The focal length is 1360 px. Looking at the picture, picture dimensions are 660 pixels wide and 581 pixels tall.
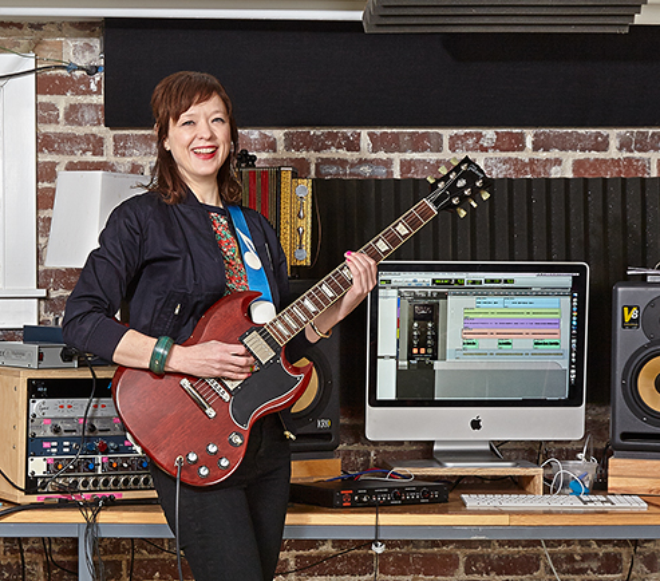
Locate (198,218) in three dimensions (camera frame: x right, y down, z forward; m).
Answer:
(-0.29, -0.16, 2.99)

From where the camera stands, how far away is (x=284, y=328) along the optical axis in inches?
115

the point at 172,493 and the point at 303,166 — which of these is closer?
the point at 172,493

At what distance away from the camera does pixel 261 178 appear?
3784 mm

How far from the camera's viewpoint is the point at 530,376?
147 inches

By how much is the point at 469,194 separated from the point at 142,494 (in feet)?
3.50

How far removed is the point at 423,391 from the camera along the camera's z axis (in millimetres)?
3700

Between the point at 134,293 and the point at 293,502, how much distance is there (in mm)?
741

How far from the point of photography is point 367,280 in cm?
301

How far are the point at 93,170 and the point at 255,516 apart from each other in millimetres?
1238

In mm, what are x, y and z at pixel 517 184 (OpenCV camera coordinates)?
(544, -306, 4035)

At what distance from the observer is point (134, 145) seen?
12.9ft

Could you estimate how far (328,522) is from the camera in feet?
10.5

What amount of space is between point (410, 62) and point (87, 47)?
923 millimetres

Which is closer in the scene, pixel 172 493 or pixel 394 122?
pixel 172 493

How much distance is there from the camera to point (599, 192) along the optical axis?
13.3 feet

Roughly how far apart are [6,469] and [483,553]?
1.50m

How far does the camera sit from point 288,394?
290cm

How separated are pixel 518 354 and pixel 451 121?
74cm

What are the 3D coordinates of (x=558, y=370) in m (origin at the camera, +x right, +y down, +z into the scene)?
(0.62, 0.22, 3.74)

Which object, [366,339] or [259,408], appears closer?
[259,408]
